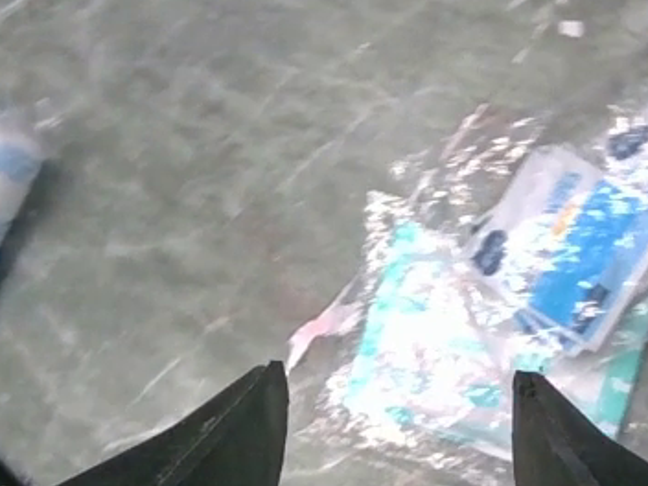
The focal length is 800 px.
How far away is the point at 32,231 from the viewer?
334mm

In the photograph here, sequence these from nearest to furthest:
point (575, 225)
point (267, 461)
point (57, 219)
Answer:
point (267, 461), point (575, 225), point (57, 219)

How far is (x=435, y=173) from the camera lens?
0.274 metres

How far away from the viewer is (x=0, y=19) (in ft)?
1.150

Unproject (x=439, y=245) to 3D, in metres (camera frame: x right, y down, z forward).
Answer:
(0.039, 0.001, 0.266)

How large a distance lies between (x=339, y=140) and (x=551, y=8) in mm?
86

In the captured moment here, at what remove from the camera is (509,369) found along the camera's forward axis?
250 millimetres

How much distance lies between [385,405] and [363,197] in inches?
2.87

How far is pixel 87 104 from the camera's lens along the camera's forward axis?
13.00 inches

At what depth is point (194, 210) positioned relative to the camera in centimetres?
30.7

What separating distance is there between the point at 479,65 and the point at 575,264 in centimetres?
7.9

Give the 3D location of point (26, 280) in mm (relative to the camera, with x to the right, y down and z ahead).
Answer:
(-116, 15, 332)

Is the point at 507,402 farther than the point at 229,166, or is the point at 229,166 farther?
the point at 229,166

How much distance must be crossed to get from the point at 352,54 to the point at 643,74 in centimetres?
10.1

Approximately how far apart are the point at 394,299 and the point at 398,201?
3.4 centimetres

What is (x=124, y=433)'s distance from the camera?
1.013 ft

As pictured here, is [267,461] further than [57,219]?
No

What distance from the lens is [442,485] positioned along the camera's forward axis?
0.857 feet

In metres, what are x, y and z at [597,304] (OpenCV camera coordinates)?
(0.084, 0.019, 0.235)

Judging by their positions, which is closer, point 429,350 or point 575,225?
point 575,225

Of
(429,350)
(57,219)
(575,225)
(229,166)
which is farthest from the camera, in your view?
(57,219)

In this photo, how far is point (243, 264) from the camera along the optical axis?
11.71 inches

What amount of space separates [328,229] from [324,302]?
1.03 inches
